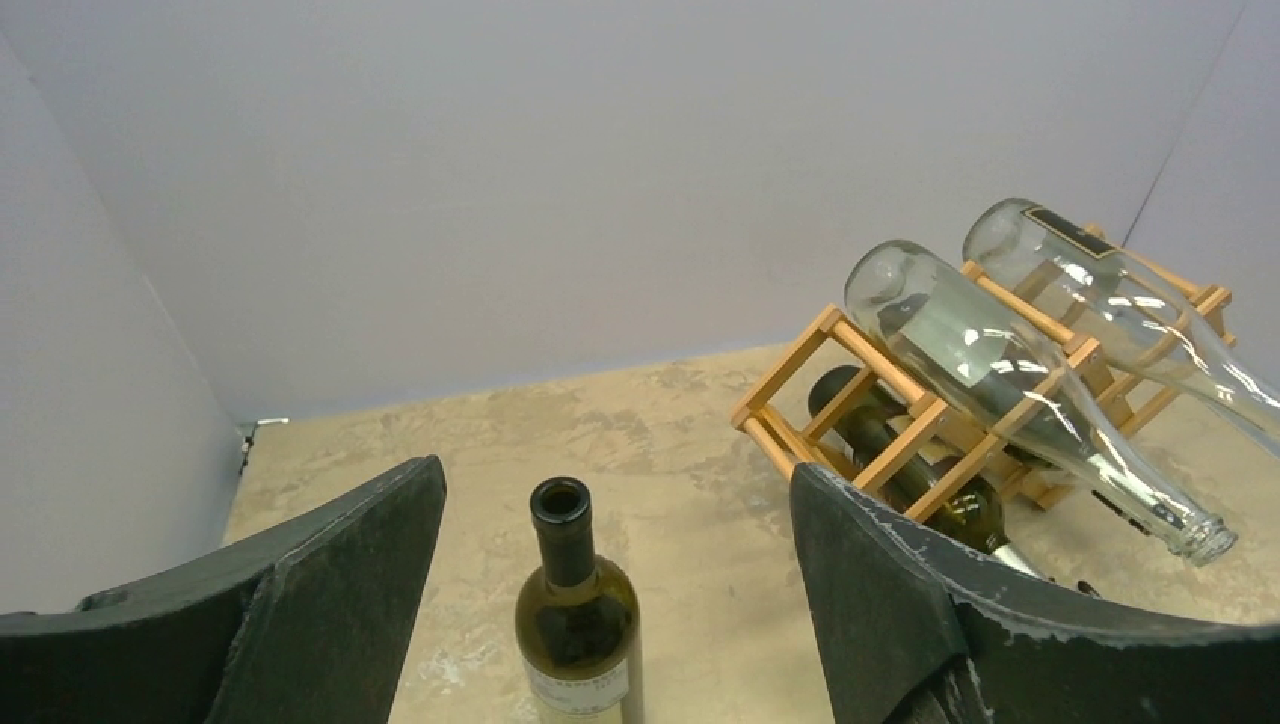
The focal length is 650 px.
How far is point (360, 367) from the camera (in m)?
0.76
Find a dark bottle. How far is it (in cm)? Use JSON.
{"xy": [966, 519], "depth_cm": 53.5}
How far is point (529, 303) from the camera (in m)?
0.76
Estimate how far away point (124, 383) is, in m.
0.59
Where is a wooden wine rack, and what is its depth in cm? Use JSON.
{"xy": [793, 444], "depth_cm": 51.8}
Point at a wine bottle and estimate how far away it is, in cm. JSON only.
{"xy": [575, 604], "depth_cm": 35.2}
